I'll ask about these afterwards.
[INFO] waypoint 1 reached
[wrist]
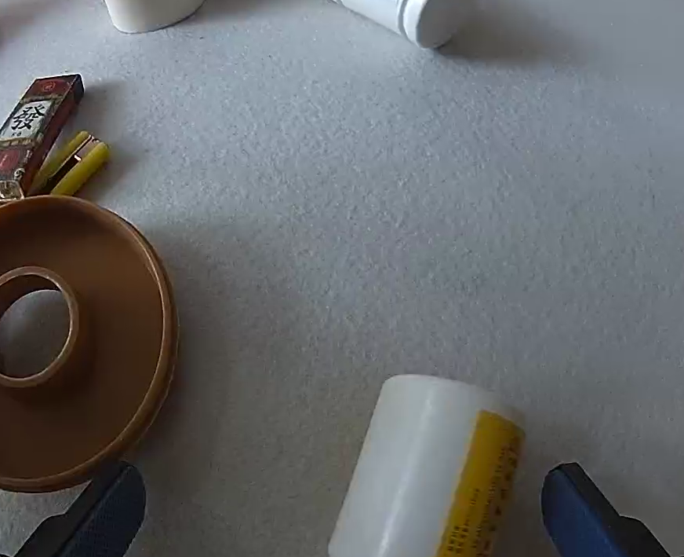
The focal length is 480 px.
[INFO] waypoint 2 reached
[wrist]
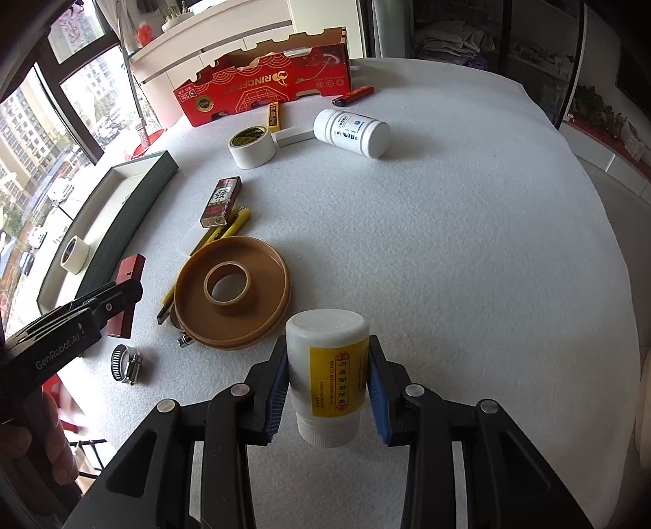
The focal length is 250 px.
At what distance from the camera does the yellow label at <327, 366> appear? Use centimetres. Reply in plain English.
The yellow label at <327, 366> has a depth from the camera of 8.9 centimetres.
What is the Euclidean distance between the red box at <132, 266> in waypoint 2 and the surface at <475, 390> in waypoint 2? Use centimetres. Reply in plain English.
The distance from the red box at <132, 266> in waypoint 2 to the surface at <475, 390> in waypoint 2 is 25.8 centimetres.
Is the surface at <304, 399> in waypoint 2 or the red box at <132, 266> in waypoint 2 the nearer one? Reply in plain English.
Comparing the surface at <304, 399> in waypoint 2 and the red box at <132, 266> in waypoint 2, the smaller distance from the camera belongs to the surface at <304, 399> in waypoint 2.
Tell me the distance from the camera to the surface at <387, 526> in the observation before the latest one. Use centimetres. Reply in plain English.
The surface at <387, 526> in the observation before the latest one has a depth from the camera of 8.6 centimetres.
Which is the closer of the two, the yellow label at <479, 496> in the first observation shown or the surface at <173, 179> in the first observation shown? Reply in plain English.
From the camera's viewpoint, the closer of the yellow label at <479, 496> in the first observation shown and the surface at <173, 179> in the first observation shown is the yellow label at <479, 496> in the first observation shown.
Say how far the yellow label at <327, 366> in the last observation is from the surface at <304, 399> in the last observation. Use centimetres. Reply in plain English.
Straight-line distance, the yellow label at <327, 366> in the last observation to the surface at <304, 399> in the last observation: 2.2 centimetres.
